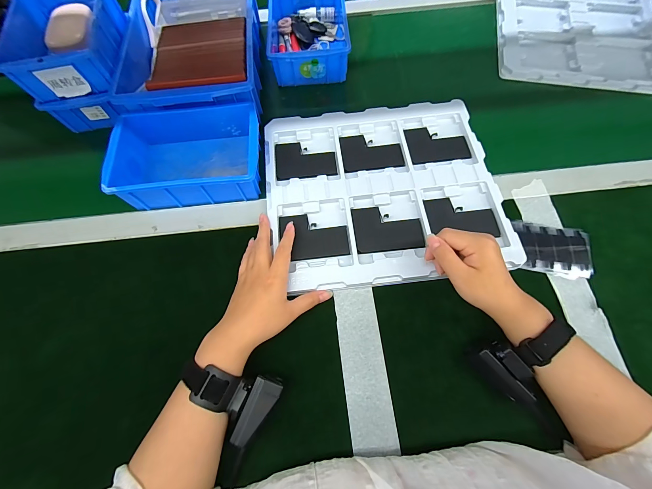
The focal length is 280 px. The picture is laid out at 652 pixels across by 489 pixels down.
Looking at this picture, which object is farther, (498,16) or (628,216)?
(498,16)

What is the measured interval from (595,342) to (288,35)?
0.678m

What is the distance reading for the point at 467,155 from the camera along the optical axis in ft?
1.410

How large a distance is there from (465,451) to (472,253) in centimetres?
19.3

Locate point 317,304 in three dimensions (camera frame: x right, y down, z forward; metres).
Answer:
(-0.011, 0.075, 0.353)

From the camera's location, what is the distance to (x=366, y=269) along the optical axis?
361 mm

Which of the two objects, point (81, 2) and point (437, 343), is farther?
point (81, 2)

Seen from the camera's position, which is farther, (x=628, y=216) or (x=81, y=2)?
(x=81, y=2)

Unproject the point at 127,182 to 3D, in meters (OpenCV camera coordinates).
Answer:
(-0.285, -0.089, 0.407)

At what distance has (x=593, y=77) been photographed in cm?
48.7

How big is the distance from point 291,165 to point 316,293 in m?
0.201

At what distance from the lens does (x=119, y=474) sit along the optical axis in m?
0.270

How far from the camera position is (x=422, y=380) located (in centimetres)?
33.3

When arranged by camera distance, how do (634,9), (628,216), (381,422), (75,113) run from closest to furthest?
(381,422) < (628,216) < (75,113) < (634,9)

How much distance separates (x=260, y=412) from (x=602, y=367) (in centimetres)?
34.6

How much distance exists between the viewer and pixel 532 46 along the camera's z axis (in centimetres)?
52.1

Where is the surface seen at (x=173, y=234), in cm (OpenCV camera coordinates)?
(-21.6, -1.4, 40.2)

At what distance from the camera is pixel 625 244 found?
382mm

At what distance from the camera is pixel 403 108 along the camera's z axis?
460 mm

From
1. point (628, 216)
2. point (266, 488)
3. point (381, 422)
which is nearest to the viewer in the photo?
point (266, 488)

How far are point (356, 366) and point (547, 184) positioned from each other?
15.05 inches

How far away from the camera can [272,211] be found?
1.301 feet

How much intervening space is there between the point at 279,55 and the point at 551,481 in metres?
0.603
